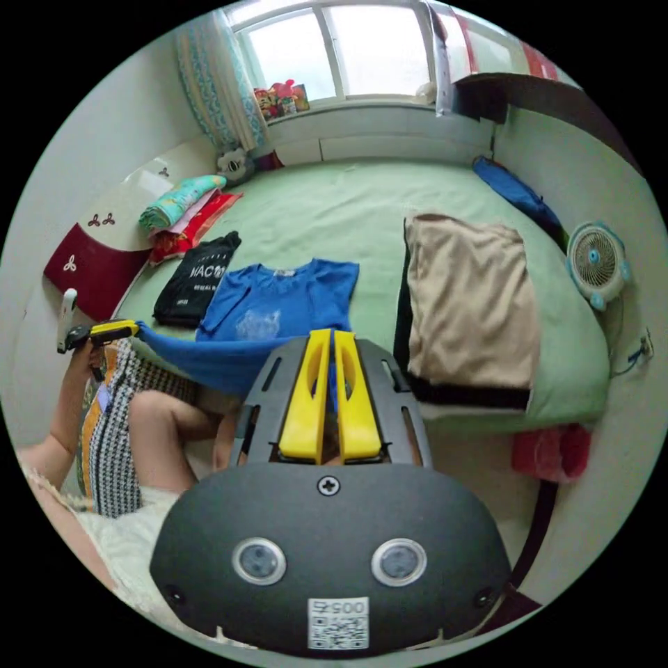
<question>What is the distance between the camera and the point at column 191, row 241 in cm? Format: JSON</question>
<answer>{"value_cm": 89.8}</answer>
<question>What is the distance between the camera and the point at column 350, row 202 in cm? Format: JSON</question>
<answer>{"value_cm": 78.6}</answer>
<question>What is the distance between the camera and the point at column 277, row 254 in cm? Format: JSON</question>
<answer>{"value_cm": 65.9}</answer>
<question>What is the distance between the camera and the point at column 282, row 211 in cm? Format: JSON</question>
<answer>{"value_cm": 85.1}</answer>
<question>What is the distance between the camera and the point at column 325, row 170 in cm? Format: JSON</question>
<answer>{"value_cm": 113.9}</answer>
<question>What is the distance between the camera and the point at column 228, row 204 in cm? Format: JSON</question>
<answer>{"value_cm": 109.2}</answer>
<question>Depth estimate for the point at column 385, row 275, please. Answer in cm. Format: JSON</question>
<answer>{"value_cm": 51.3}</answer>
<question>How far is the point at column 191, row 241 located from the point at column 228, row 204 in cm? Format: JSON</question>
<answer>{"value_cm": 44.1}</answer>
